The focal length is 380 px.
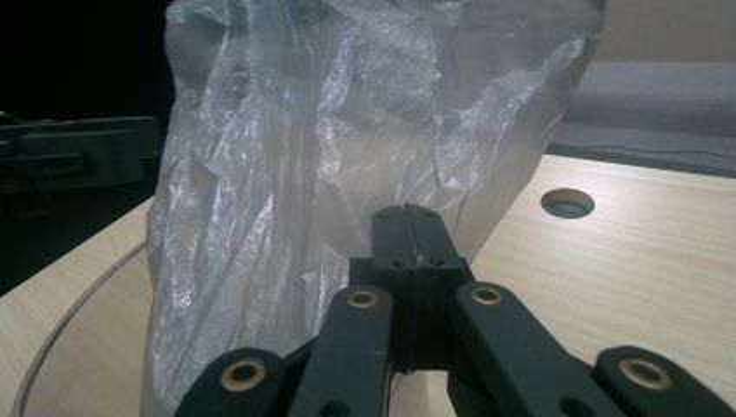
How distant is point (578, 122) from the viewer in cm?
167.8

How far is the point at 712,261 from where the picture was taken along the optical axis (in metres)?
0.302

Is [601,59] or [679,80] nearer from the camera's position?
[601,59]

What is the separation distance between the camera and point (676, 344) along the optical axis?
259 millimetres

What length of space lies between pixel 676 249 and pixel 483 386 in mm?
352

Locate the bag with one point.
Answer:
[302, 131]

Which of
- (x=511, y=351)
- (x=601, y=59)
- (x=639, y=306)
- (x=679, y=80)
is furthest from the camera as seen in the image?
(x=679, y=80)

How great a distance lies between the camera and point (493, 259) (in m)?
0.351

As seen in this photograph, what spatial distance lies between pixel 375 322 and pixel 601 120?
6.345 ft

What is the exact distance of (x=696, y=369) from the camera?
24.5 cm

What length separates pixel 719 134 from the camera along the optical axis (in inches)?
55.78

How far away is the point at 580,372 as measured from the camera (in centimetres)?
5.2

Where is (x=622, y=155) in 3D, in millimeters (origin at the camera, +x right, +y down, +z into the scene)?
(983, -204, 1445)

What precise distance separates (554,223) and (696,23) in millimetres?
1293

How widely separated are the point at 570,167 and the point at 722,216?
13.9cm

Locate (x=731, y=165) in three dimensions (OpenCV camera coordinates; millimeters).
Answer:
(1242, -145, 1280)

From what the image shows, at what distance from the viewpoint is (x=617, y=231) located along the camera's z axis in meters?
0.346

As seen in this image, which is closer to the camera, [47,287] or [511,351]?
[511,351]
